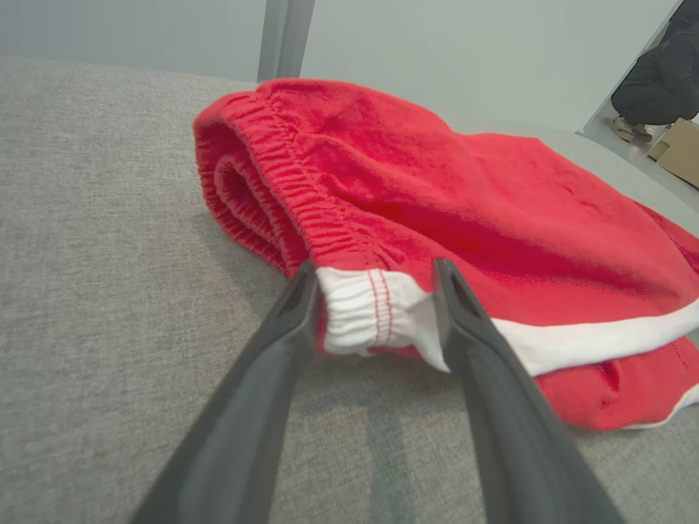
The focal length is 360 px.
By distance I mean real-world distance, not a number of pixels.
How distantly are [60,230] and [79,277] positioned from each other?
2.5 cm

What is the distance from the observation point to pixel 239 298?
0.135 metres

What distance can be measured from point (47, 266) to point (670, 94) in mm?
2962

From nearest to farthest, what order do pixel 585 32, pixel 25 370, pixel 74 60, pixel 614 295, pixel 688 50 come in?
pixel 25 370
pixel 614 295
pixel 74 60
pixel 585 32
pixel 688 50

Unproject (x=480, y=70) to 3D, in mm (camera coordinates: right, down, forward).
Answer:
(290, -422, 744)

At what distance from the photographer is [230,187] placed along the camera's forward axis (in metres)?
0.139

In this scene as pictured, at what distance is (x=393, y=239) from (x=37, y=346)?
0.112 m

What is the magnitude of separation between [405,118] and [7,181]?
16.1 cm

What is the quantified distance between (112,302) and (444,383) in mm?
121

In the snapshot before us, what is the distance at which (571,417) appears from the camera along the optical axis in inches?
5.04

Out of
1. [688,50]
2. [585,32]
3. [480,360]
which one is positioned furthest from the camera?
[688,50]

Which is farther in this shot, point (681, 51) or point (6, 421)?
point (681, 51)

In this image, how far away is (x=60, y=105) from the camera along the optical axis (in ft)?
0.613

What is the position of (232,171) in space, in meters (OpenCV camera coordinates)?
(-0.043, -0.034, 0.134)

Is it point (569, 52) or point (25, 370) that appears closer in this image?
point (25, 370)

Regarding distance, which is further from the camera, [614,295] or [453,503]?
[614,295]

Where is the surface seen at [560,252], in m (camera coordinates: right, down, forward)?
(0.091, -0.004, 0.146)

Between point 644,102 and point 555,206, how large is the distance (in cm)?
282.2

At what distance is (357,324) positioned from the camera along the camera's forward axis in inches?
3.91

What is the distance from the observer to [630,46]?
2.865ft

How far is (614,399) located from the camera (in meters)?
0.135

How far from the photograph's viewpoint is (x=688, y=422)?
164 mm

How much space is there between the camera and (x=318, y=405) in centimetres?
11.8
